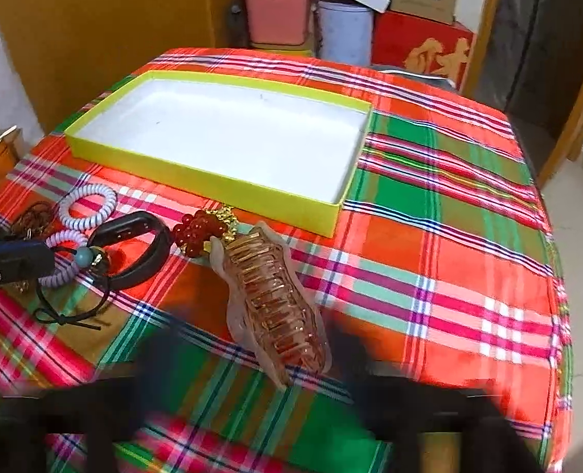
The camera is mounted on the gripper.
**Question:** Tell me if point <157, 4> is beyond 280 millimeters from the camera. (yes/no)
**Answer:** Yes.

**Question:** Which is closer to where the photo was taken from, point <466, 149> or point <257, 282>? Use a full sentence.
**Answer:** In this photo, of point <466, 149> and point <257, 282>, the one closer to the camera is point <257, 282>.

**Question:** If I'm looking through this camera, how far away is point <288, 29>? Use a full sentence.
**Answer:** The camera is separated from point <288, 29> by 857 millimeters.

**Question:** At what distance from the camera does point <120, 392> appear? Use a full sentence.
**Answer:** Point <120, 392> sits 72 millimeters from the camera.

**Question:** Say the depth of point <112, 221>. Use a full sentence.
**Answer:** The distance between the lens and point <112, 221> is 203 millimeters.

